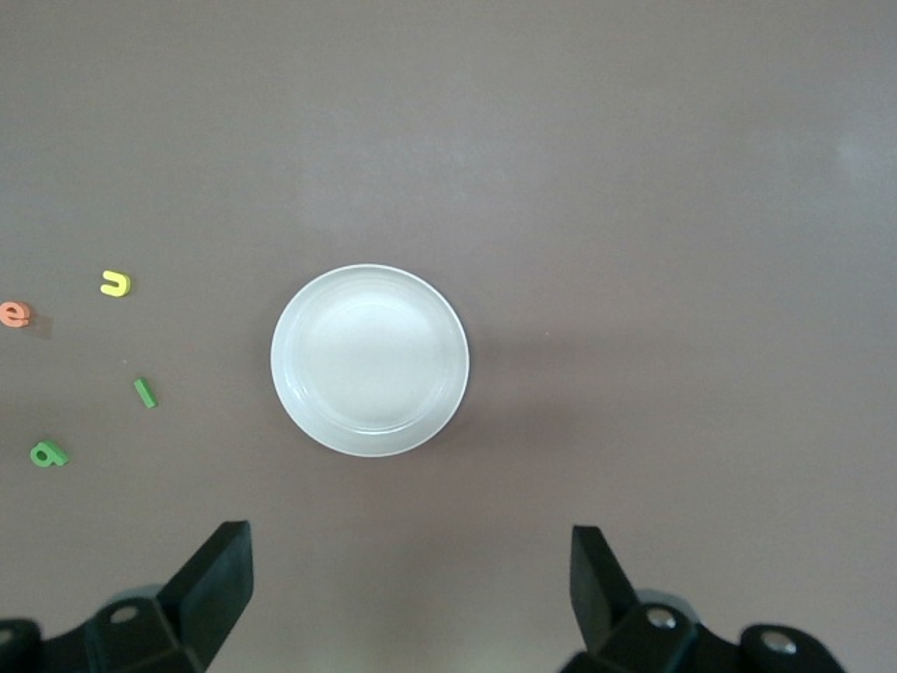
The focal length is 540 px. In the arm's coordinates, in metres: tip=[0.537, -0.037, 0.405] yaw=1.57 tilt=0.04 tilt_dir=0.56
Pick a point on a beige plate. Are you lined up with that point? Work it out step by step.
Beige plate: pixel (369, 363)
Going straight down, the gripper lands at: (429, 339)
Error right in the picture ≈ -0.063 m
Error up in the picture ≈ -0.025 m
Picture right, in the arm's axes = (cos(yaw), sin(yaw)) = (cos(1.57), sin(1.57)) = (0.001, 1.000)
Picture up, in the arm's axes = (-sin(yaw), cos(yaw)) = (-1.000, 0.001)
Move = error right × picture right + error up × picture up = -0.063 × (0.001, 1.000) + (-0.025) × (-1.000, 0.001) = (0.025, -0.063) m
Goal = tip + move = (0.537, -0.037) + (0.025, -0.063) = (0.562, -0.100) m
Distance to move = √(0.025² + (-0.063)²) = 0.068 m
Lined up (within 0.02 m)? 0.068 ≥ 0.02, so no
